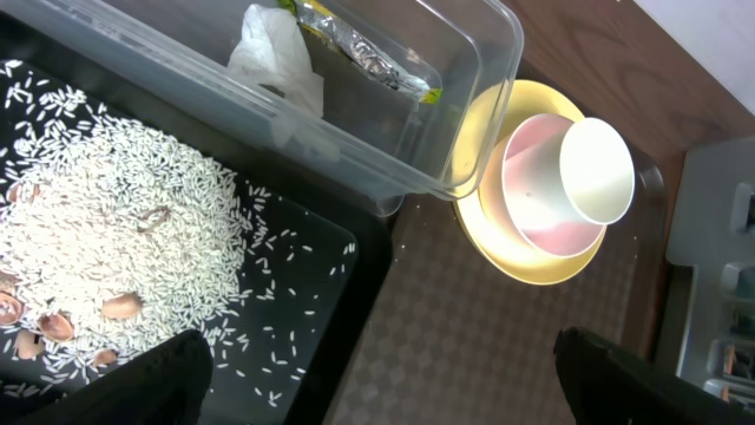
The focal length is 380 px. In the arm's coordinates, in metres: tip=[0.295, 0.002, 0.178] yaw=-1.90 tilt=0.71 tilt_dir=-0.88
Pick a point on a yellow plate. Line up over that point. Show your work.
Yellow plate: at (518, 255)
Going straight down, the gripper lands at: (267, 294)
Offset right in the image ≈ 0.208 m
Offset up in the image ≈ 0.030 m
Image right, in the arm's axes = (cos(yaw), sin(yaw)) = (cos(-1.90), sin(-1.90)) = (-0.323, -0.946)
Image up, in the arm's axes = (-sin(yaw), cos(yaw)) = (0.946, -0.323)
Move = offset right × image right + offset up × image up = 0.208 × (-0.323, -0.946) + 0.030 × (0.946, -0.323) = (-0.039, -0.206) m
New position = tip + move = (0.295, 0.002) + (-0.039, -0.206) = (0.256, -0.204) m
Distance to move = √((-0.039)² + (-0.206)²) = 0.210 m
Lined up before moving (within 0.02 m)? 0.210 ≥ 0.02, so no
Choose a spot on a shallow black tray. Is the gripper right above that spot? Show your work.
Shallow black tray: at (342, 294)
Going straight down, the gripper lands at: (267, 294)
Offset right in the image ≈ 0.054 m
Offset up in the image ≈ -0.001 m
Image right, in the arm's axes = (cos(yaw), sin(yaw)) = (cos(-1.90), sin(-1.90)) = (-0.323, -0.946)
Image up, in the arm's axes = (-sin(yaw), cos(yaw)) = (0.946, -0.323)
Move = offset right × image right + offset up × image up = 0.054 × (-0.323, -0.946) + (-0.001) × (0.946, -0.323) = (-0.018, -0.051) m
New position = tip + move = (0.295, 0.002) + (-0.018, -0.051) = (0.277, -0.049) m
Distance to move = √((-0.018)² + (-0.051)²) = 0.054 m
Lined up (within 0.02 m)? 0.054 ≥ 0.02, so no
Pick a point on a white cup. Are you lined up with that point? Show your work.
White cup: at (596, 171)
Going straight down, the gripper lands at: (267, 294)
Offset right in the image ≈ 0.220 m
Offset up in the image ≈ 0.091 m
Image right, in the arm's axes = (cos(yaw), sin(yaw)) = (cos(-1.90), sin(-1.90)) = (-0.323, -0.946)
Image up, in the arm's axes = (-sin(yaw), cos(yaw)) = (0.946, -0.323)
Move = offset right × image right + offset up × image up = 0.220 × (-0.323, -0.946) + 0.091 × (0.946, -0.323) = (0.015, -0.238) m
New position = tip + move = (0.295, 0.002) + (0.015, -0.238) = (0.310, -0.236) m
Distance to move = √(0.015² + (-0.238)²) = 0.238 m
Lined up (within 0.02 m)? 0.238 ≥ 0.02, so no
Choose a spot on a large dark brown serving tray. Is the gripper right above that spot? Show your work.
Large dark brown serving tray: at (496, 342)
Going straight down, the gripper lands at: (267, 294)
Offset right in the image ≈ 0.194 m
Offset up in the image ≈ -0.046 m
Image right, in the arm's axes = (cos(yaw), sin(yaw)) = (cos(-1.90), sin(-1.90)) = (-0.323, -0.946)
Image up, in the arm's axes = (-sin(yaw), cos(yaw)) = (0.946, -0.323)
Move = offset right × image right + offset up × image up = 0.194 × (-0.323, -0.946) + (-0.046) × (0.946, -0.323) = (-0.106, -0.169) m
New position = tip + move = (0.295, 0.002) + (-0.106, -0.169) = (0.189, -0.167) m
Distance to move = √((-0.106)² + (-0.169)²) = 0.199 m
Lined up (within 0.02 m)? 0.199 ≥ 0.02, so no
